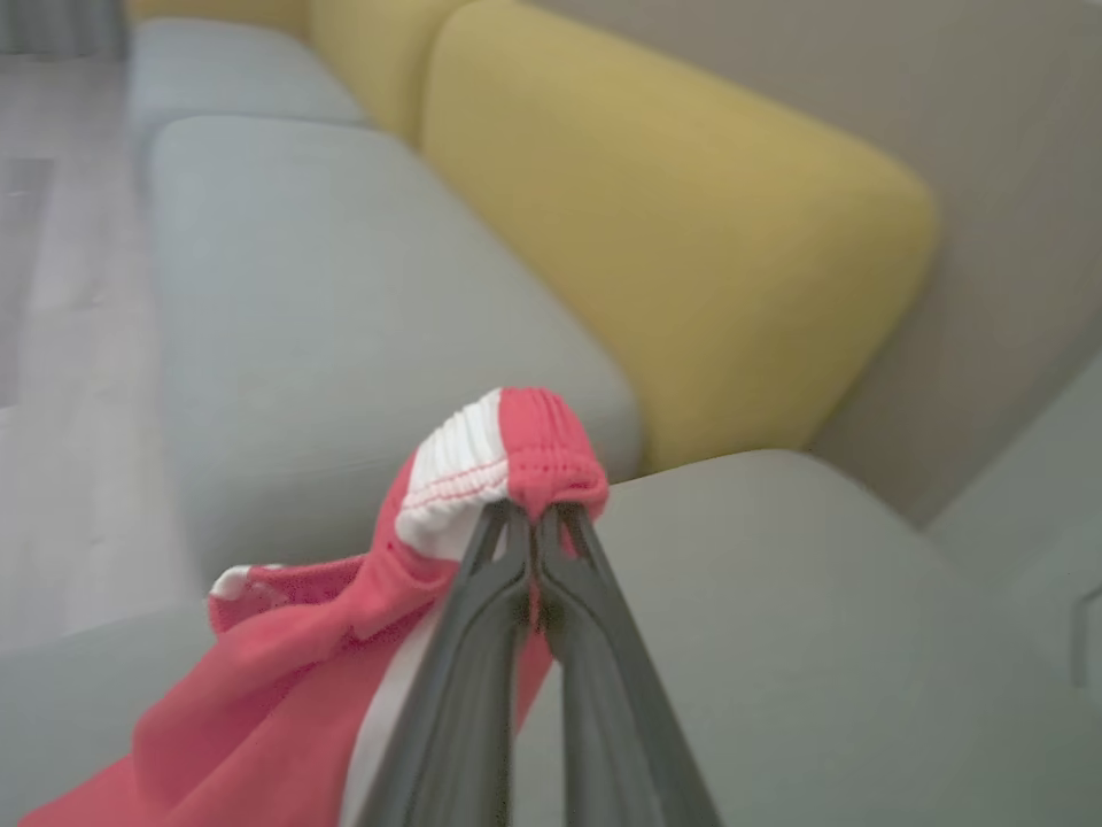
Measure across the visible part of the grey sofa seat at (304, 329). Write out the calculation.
Real size ≈ 55.8 cm
Endpoints: (162, 357), (541, 284)
Apparent size = √((541 − 162)² + (357 − 284)²) = 386 px
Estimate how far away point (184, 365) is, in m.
0.643
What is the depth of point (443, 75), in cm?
126.4
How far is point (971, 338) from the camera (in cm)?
73.7
